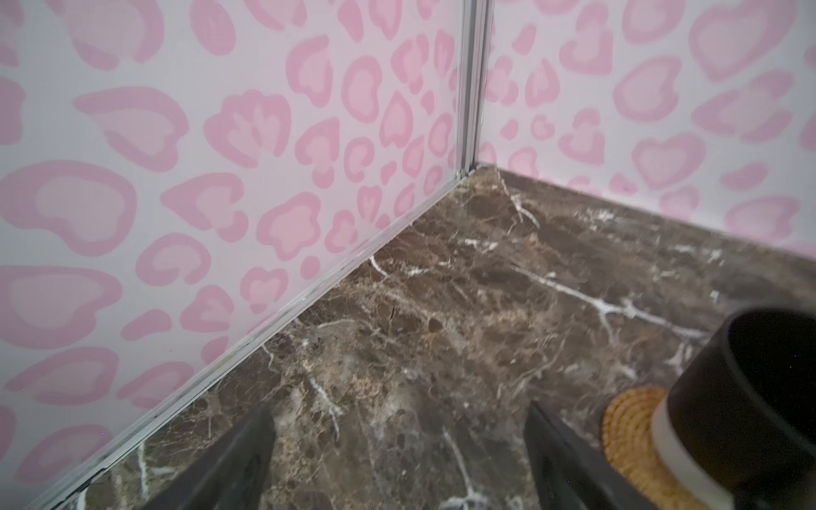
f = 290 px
Compared with the jaws, the black cup is off to the right.
The approach-axis offset between the TCP and the black cup is 4.0 cm.
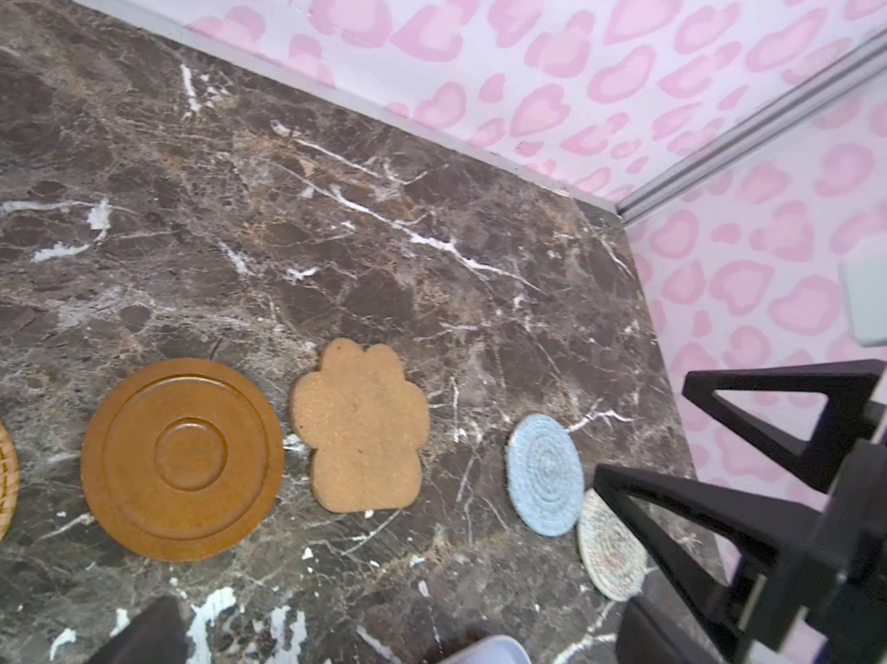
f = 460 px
Compared with the jaws, the paw-shaped coaster at (362,418) is off to the left.
The approach-axis offset between the TCP and the paw-shaped coaster at (362,418) is 22.5 cm.
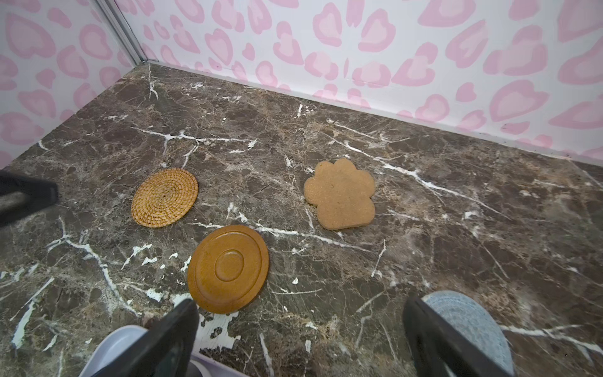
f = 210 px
Compared with the jaws, the tan paw-shaped coaster at (340,189) is off to the right.
The approach-axis offset between the TCP and the grey-blue coaster at (463,313) is 9.9 cm.
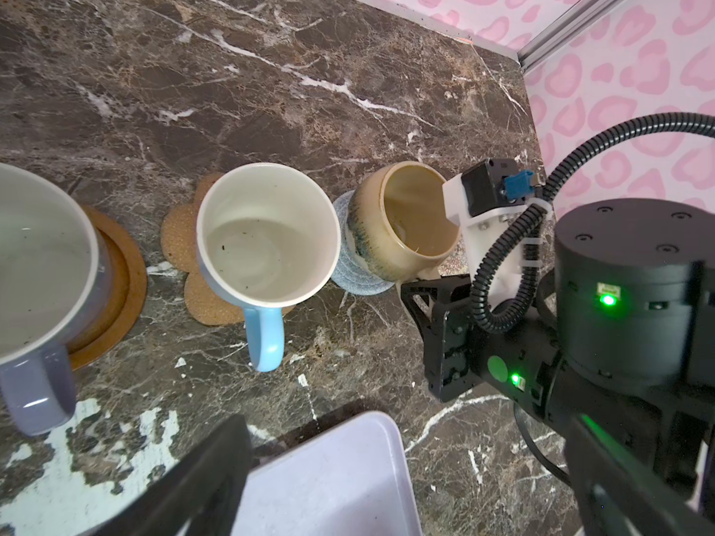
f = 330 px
Compared with the jaws, the light blue mug at (278,244) is off to the left.
The approach-axis offset between the TCP and the grey-blue coaster at (350,275) is 22.5 cm.
